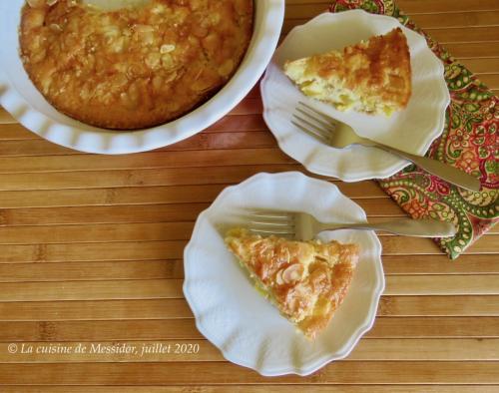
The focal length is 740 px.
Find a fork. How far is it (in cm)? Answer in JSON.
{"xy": [313, 225], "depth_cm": 66.8}
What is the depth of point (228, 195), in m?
0.671
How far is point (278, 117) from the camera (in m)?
0.694
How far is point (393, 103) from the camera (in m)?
0.690
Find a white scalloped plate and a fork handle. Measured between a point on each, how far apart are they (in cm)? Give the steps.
White scalloped plate: at (253, 311), depth ~ 65.6 cm
Fork handle: at (400, 227), depth ~ 66.3 cm
Difference across the image ~ 15.1 cm
Depth difference = 66.3 - 65.6 = 0.7 cm
Straight-line distance = sqrt(difference across the image**2 + depth difference**2) = sqrt(15.1**2 + 0.7**2) = 15.1 cm
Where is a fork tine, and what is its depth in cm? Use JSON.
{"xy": [319, 114], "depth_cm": 69.7}
